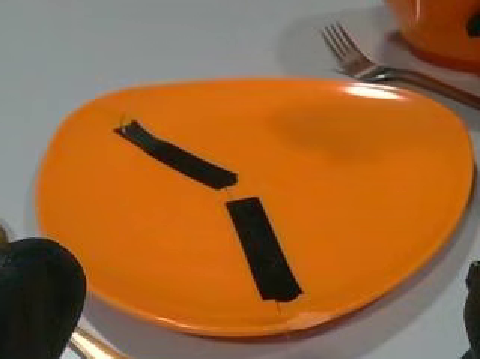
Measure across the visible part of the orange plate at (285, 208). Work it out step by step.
True span ≈ 20.7 cm
Edge pixels: (36, 208), (464, 208)
Span in pixels = 464 - 36 = 428 px
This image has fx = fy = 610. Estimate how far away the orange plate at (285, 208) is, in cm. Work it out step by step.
Distance from the camera = focal length · true span / span in pixels = 610 · 20.7 / 428 = 29.5 cm
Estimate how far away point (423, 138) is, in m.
0.333
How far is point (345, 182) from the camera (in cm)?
31.9
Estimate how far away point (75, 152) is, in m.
0.346
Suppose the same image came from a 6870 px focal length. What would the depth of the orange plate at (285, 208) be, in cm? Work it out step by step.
Distance from the camera = focal length · true span / span in pixels = 6870 · 20.7 / 428 = 332.3 cm
